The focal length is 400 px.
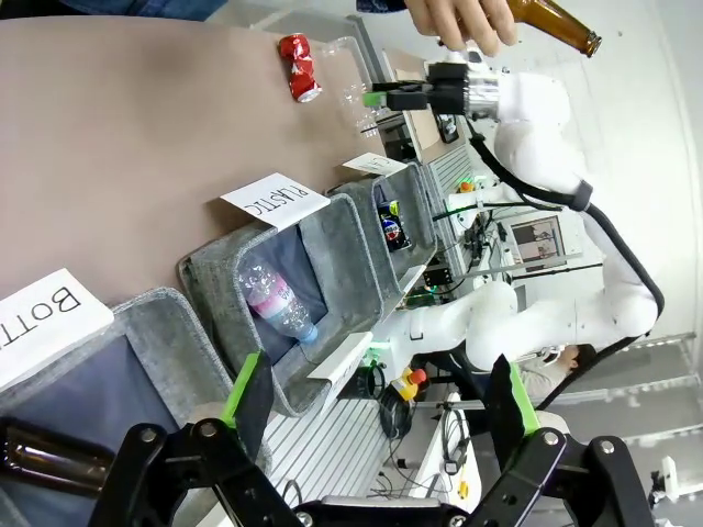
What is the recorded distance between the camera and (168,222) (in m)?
0.448

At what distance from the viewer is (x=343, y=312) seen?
69.7cm

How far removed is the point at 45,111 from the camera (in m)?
0.309

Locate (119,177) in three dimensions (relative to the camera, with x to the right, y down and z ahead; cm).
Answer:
(-25.1, -10.7, 39.2)

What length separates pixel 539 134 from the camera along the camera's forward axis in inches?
21.59

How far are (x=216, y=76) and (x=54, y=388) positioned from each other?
47.0 cm

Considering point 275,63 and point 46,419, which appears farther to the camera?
point 275,63

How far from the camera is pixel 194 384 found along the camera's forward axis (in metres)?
0.401

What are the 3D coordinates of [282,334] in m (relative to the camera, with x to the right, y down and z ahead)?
(-0.090, 0.093, 0.589)

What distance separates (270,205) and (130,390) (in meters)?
0.275

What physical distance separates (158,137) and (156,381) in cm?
29.2

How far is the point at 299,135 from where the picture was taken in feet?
2.269

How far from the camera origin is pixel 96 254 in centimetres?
36.1

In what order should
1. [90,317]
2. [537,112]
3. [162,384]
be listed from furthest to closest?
[537,112]
[162,384]
[90,317]

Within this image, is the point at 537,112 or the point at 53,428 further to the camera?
the point at 537,112

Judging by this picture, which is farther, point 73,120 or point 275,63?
point 275,63

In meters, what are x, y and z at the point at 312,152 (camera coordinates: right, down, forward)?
(-0.056, -0.225, 0.722)

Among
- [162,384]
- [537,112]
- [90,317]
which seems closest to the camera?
[90,317]

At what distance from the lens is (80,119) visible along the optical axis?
1.139 ft

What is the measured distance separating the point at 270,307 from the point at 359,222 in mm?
209

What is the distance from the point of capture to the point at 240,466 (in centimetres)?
8.8

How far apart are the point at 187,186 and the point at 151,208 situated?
0.226ft

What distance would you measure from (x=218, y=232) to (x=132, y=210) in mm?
131
